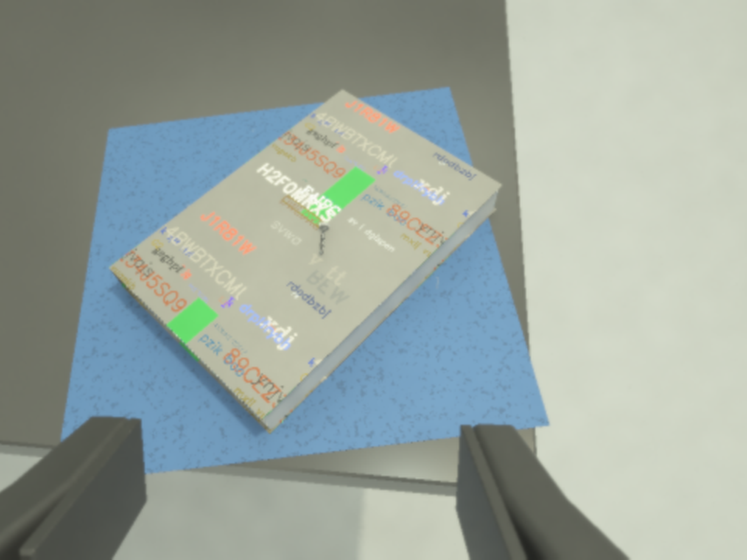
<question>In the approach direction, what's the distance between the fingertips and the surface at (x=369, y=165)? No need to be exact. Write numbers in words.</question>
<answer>Three hundred thirty-nine millimetres.</answer>
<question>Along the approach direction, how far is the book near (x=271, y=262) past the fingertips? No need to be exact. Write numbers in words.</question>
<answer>Two hundred eighty-three millimetres.</answer>
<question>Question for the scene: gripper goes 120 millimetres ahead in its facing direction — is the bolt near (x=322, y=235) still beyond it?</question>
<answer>Yes.</answer>
